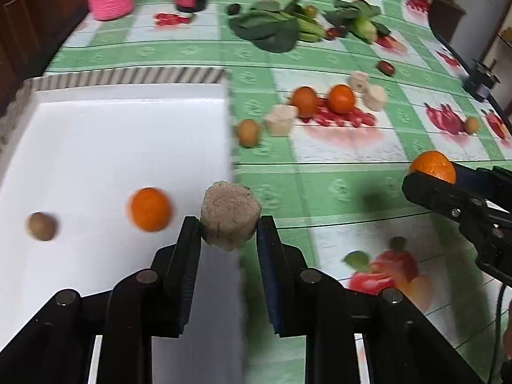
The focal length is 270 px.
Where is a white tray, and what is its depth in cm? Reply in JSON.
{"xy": [99, 138], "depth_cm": 23.7}
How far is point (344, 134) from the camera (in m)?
0.262
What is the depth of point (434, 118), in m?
0.299
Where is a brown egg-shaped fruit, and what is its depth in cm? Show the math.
Location: (248, 132)
Endpoints: (243, 119), (254, 146)
Size in pixels = √((254 - 243)² + (146 - 119)²) = 29 px
True size ≈ 2.5 cm
Distance = focal length · true size / size in pixels = 270 · 2.5 / 29 = 23.3 cm
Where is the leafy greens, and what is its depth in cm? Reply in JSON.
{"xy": [272, 26], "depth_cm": 34.6}
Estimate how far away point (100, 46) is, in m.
0.338
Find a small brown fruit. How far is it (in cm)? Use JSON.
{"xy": [42, 226], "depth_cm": 16.3}
